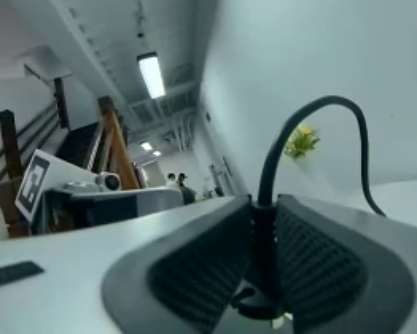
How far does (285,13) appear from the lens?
850mm

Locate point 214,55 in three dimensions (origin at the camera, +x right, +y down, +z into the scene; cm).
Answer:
(2.5, -104.6, 210.9)

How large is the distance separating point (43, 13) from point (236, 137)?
2.014 m

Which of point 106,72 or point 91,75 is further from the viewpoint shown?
point 106,72

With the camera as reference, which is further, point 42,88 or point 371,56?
point 42,88

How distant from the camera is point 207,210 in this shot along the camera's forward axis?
109 mm

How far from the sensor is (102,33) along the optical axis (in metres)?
2.056

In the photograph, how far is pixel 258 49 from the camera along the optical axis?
1242mm

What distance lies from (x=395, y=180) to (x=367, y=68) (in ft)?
1.361

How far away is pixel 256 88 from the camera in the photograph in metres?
1.505

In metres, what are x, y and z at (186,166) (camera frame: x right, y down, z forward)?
(-0.419, -0.010, 4.880)

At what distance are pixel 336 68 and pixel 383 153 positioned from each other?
0.352 meters

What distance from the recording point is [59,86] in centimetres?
479.6

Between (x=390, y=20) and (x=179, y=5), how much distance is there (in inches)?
83.00

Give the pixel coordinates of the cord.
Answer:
[326, 100]

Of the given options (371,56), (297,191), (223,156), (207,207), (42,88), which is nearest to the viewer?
(207,207)

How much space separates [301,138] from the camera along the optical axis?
79.6cm

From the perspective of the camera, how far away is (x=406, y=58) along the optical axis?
0.453 meters
